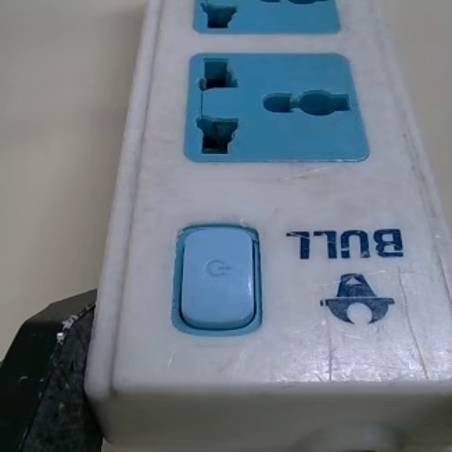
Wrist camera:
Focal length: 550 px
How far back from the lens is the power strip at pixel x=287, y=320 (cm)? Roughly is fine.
Roughly 8cm
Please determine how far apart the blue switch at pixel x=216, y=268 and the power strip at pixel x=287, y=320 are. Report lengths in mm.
Roughly 13mm
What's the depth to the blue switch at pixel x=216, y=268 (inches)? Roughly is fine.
Roughly 3in
